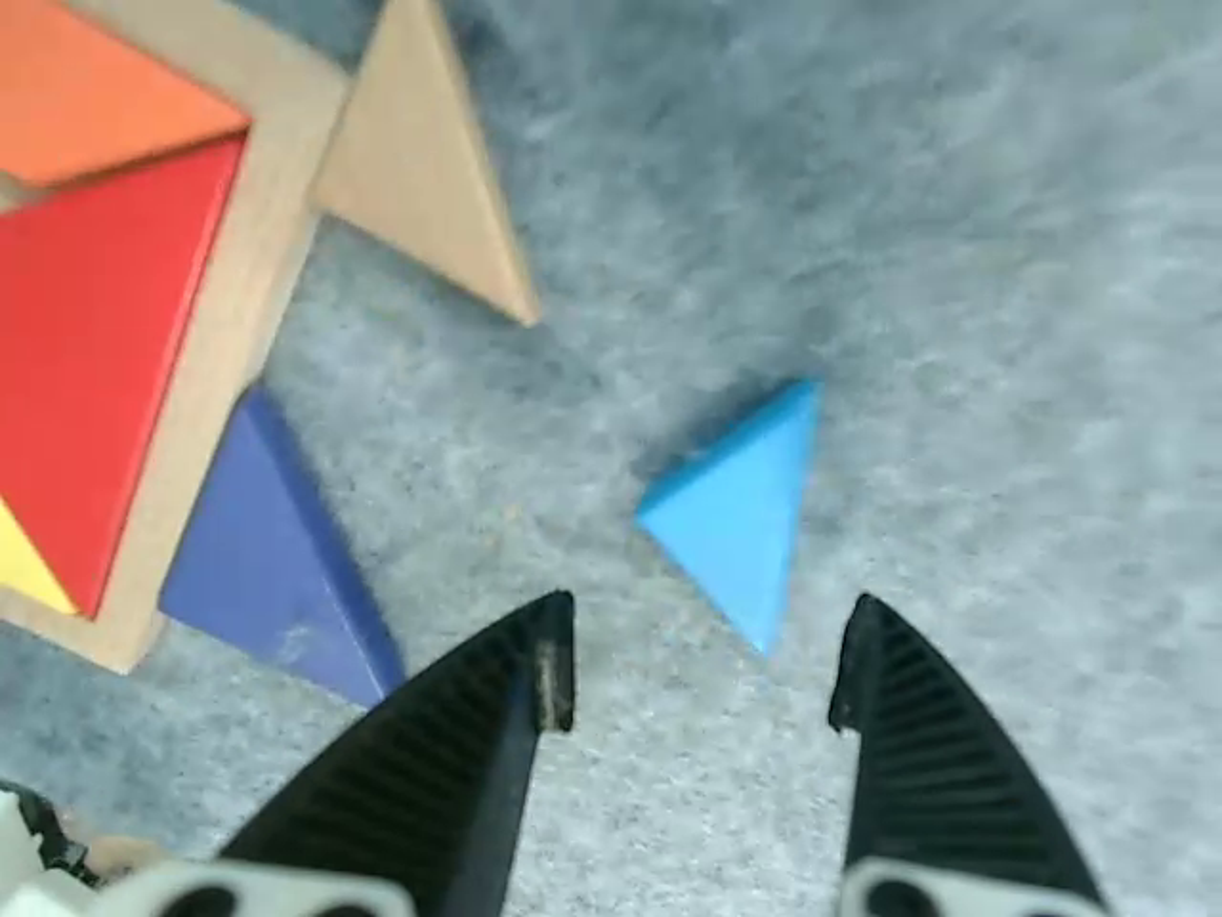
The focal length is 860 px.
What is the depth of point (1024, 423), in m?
0.130
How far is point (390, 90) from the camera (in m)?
0.110
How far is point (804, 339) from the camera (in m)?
0.128
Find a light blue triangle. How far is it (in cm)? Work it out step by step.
Location: (739, 514)
Edge pixels: (645, 492), (797, 518)
Size in the image = √((797 - 645)² + (518 - 492)²) = 154 px
Actual size ≈ 2.4 cm
Distance from the camera = focal length · actual size / size in the image = 860 · 2.4 / 154 = 13.4 cm
